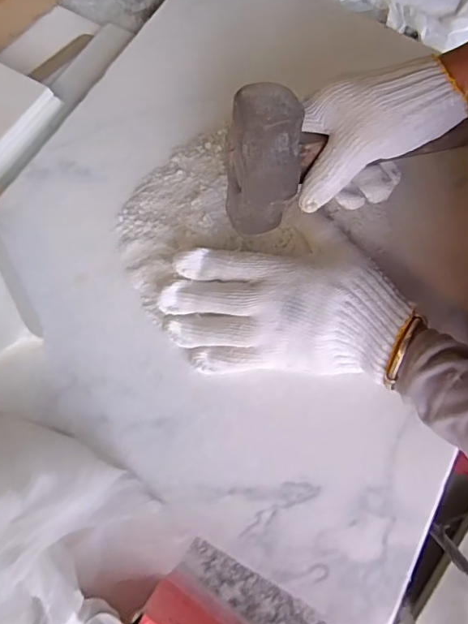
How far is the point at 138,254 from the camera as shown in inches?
16.83

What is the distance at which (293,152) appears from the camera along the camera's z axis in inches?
12.01

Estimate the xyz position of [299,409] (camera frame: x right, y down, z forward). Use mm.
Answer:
(53, 70, 412)

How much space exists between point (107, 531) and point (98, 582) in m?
0.04

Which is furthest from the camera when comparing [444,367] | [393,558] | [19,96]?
[19,96]

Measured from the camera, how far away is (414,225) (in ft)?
1.39

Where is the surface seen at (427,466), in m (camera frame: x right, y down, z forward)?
(0.146, 0.110, 0.395)

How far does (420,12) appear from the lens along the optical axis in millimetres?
1202

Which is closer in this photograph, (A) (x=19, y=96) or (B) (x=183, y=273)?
(B) (x=183, y=273)

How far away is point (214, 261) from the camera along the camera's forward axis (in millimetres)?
391

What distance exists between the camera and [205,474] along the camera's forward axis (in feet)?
1.33

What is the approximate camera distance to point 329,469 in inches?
15.78

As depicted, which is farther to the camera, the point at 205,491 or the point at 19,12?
the point at 19,12

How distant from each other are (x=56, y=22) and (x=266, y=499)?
1.625ft

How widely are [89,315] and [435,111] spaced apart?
29.8 cm

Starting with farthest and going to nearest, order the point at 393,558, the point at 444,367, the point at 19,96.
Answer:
the point at 19,96 > the point at 393,558 > the point at 444,367

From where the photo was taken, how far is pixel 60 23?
0.52m

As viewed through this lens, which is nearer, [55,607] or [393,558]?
[55,607]

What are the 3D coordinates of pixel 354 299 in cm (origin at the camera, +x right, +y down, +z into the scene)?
(8.8, -1.0, 36.3)

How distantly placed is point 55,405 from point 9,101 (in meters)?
0.27

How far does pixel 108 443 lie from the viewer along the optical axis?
411mm

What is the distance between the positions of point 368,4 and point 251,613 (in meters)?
1.39

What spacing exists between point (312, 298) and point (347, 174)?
0.09 metres
